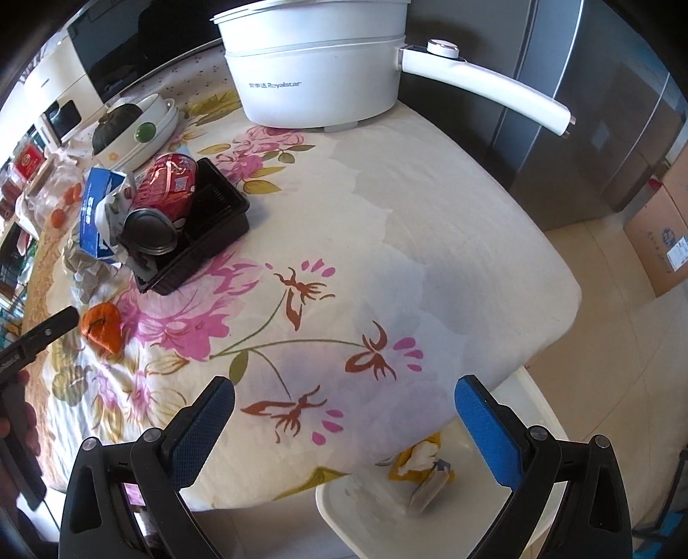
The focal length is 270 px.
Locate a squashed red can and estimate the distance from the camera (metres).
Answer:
(168, 184), 0.171 metres

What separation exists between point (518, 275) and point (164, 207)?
29.0 cm

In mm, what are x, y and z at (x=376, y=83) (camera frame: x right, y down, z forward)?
(33, -240, 216)

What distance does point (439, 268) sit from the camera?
0.625 ft

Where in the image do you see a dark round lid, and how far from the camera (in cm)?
(150, 232), 15.8 cm

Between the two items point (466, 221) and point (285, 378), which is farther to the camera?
point (466, 221)

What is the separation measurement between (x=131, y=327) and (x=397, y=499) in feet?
1.441

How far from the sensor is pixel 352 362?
0.167 metres

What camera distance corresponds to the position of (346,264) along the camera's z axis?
19.5 centimetres

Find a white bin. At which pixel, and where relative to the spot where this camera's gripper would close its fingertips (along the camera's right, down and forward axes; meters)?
[356, 507], offset (0.011, 0.186, 0.096)

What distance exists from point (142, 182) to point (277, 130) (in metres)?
0.179

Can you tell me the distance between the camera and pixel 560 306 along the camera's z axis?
0.172 m

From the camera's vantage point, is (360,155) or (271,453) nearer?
(271,453)

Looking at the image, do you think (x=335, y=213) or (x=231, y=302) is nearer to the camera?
(x=231, y=302)

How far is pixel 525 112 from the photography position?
0.178 m

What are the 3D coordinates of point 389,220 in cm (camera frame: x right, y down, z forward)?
(3.6, -6.7, 21.0)

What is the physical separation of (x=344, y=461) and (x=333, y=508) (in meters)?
0.087

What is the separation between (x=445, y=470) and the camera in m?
0.358

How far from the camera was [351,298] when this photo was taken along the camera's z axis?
18.5 cm

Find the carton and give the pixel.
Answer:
(97, 206)

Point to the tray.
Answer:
(214, 224)

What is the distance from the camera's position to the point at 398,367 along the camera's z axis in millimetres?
164
